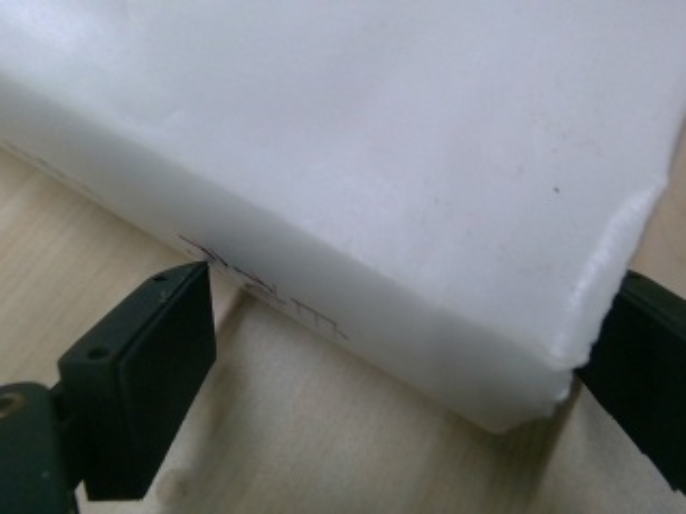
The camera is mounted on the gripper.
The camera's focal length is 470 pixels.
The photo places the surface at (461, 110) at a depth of 3.3 inches.
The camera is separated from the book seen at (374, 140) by 3.2 inches.
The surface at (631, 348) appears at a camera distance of 2.9 inches.
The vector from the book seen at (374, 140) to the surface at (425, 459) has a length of 2.6 inches.
